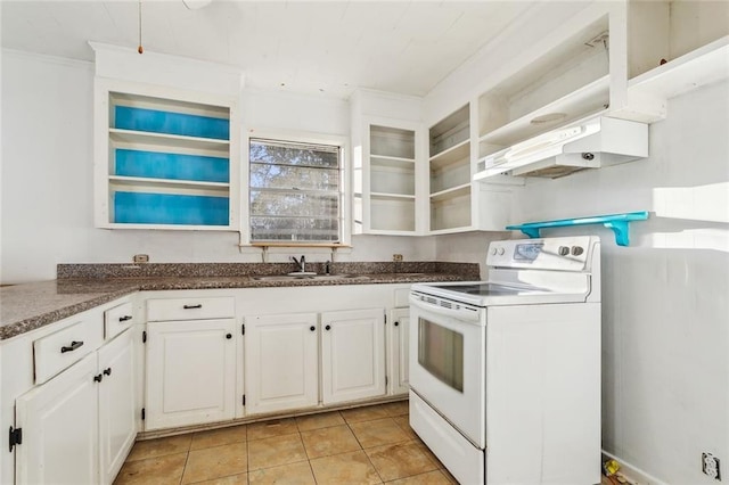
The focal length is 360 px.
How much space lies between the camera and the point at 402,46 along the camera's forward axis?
2.35 metres

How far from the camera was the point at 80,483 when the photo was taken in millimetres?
1289

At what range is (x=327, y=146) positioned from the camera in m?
3.17

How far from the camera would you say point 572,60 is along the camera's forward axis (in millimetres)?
2025

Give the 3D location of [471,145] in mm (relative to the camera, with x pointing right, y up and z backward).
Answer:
(755, 690, -2521)

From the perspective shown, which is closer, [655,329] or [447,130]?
[655,329]

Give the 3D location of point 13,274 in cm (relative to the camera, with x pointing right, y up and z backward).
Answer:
(-234, -22, -237)

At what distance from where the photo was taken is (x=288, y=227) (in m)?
3.02

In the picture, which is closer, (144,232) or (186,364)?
(186,364)

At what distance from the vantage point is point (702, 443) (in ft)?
4.76

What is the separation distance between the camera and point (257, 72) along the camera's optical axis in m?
2.65

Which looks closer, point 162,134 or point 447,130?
point 162,134

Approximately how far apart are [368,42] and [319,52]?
349 mm

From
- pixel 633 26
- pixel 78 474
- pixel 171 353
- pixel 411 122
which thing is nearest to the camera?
pixel 78 474

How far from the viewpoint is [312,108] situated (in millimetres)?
3074

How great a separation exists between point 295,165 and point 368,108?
0.78 metres

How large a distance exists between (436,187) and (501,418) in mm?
2150

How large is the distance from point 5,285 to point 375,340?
96.9 inches

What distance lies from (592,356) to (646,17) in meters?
1.54

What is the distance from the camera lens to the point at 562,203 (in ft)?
6.98

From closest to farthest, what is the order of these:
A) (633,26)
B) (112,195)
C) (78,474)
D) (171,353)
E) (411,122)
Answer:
(78,474) → (633,26) → (171,353) → (112,195) → (411,122)

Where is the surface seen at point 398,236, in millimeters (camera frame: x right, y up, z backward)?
(310, 58, -3285)

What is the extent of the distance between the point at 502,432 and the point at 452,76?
2393 millimetres
